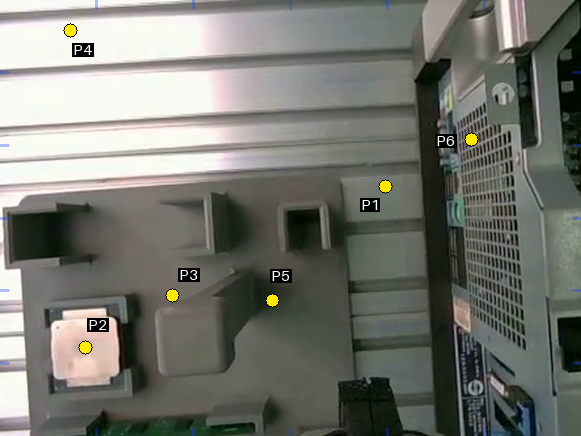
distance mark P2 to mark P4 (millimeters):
215
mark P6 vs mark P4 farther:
mark P4
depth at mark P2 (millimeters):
346
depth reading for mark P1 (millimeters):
353
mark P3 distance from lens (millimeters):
358
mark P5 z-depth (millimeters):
354
